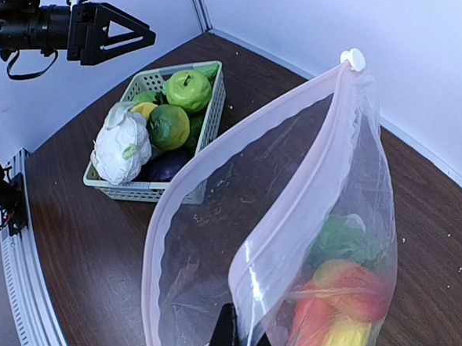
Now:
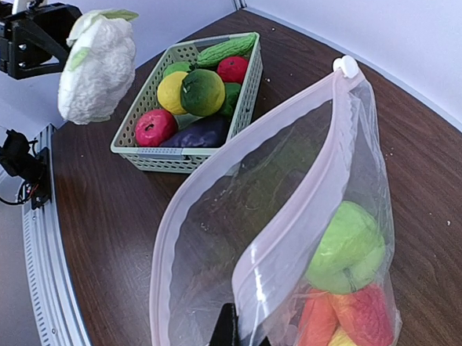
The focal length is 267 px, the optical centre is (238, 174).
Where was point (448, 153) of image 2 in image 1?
[404, 174]
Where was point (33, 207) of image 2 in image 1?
[10, 234]
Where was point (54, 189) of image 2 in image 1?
[30, 215]
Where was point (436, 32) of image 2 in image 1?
[393, 58]
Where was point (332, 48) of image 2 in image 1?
[293, 73]
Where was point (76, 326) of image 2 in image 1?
out of view
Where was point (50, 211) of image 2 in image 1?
[28, 237]
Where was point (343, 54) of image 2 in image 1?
[304, 78]
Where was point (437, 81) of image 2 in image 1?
[394, 104]
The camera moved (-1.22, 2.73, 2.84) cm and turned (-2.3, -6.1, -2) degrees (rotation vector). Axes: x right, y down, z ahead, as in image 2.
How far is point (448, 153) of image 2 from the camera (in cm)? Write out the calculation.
Same point in image 1: (404, 174)
Lens distortion: too large to triangulate
Estimated depth ≈ 33.0 cm
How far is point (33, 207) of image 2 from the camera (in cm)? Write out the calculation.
Same point in image 1: (10, 234)
Lens distortion: too large to triangulate
Estimated depth ≈ 50.4 cm
